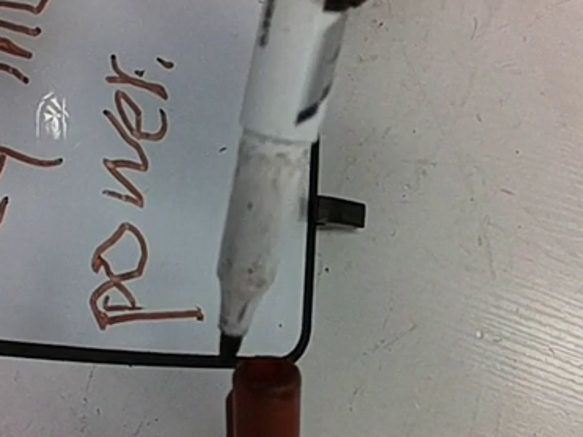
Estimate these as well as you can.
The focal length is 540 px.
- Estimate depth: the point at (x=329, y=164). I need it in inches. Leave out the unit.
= 12
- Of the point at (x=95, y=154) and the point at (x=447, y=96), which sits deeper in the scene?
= point at (x=447, y=96)
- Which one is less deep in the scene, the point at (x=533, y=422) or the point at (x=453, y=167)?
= point at (x=533, y=422)
